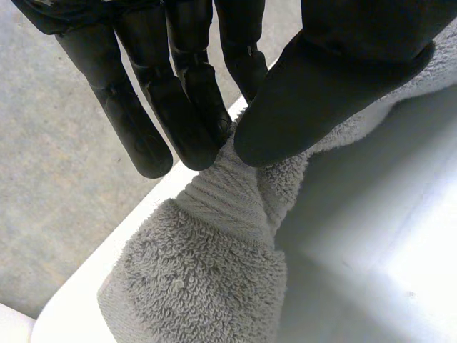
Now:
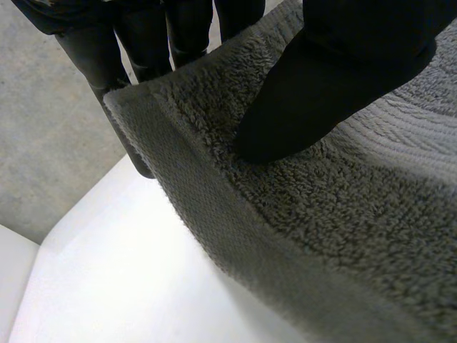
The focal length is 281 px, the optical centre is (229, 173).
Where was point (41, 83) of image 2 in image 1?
[43, 176]
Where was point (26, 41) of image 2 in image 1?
[32, 144]
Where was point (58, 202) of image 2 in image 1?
[54, 276]
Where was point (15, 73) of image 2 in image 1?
[22, 170]
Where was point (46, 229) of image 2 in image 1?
[41, 303]
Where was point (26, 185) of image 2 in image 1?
[25, 264]
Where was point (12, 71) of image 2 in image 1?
[20, 169]
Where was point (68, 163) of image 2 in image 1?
[64, 240]
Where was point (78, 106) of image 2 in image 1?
[74, 191]
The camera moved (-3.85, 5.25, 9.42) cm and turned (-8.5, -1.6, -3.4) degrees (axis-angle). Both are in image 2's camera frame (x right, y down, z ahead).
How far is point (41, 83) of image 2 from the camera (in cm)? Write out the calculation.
Same point in image 1: (43, 176)
Lens distortion: small
Without the rotation = (43, 176) rotated by (8.5, 1.6, 3.4) degrees = (53, 124)
Parallax in y = 124 - 83 = 41 px
Pixels from centre = 124 - 173 = -49 px
Depth = (focal length * move down - pixels from centre * move ahead) / parallax = (281 * 5.25 - (-49) * 9.42) / 41 = (1475.25 - (-461.58)) / 41 = 1936.83 / 41 = 47.2 cm
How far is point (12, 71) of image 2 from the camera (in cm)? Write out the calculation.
Same point in image 1: (20, 169)
Lens distortion: small
Without the rotation = (20, 169) rotated by (8.5, 1.6, 3.4) degrees = (31, 115)
Parallax in y = 115 - 71 = 44 px
Pixels from centre = 115 - 173 = -58 px
Depth = (focal length * move down - pixels from centre * move ahead) / parallax = (281 * 5.25 - (-58) * 9.42) / 44 = (1475.25 - (-546.36)) / 44 = 2021.61 / 44 = 45.9 cm
